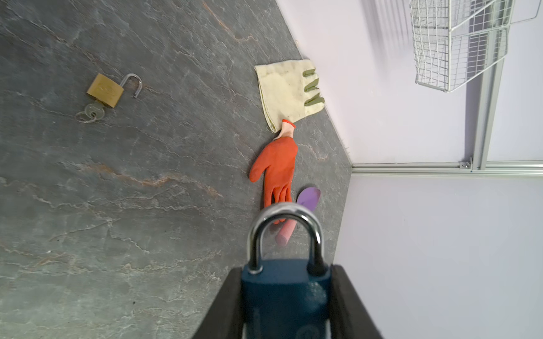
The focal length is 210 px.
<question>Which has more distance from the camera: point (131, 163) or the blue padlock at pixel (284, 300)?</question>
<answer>point (131, 163)</answer>
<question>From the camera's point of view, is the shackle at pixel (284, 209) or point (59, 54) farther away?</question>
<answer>point (59, 54)</answer>
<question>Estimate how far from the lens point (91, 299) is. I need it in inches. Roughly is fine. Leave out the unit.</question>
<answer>9</answer>
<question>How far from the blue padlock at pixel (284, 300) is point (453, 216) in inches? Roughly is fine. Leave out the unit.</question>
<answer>31</answer>
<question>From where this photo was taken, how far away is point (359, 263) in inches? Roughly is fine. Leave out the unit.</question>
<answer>28</answer>
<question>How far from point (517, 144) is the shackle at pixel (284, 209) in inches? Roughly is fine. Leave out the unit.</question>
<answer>32</answer>
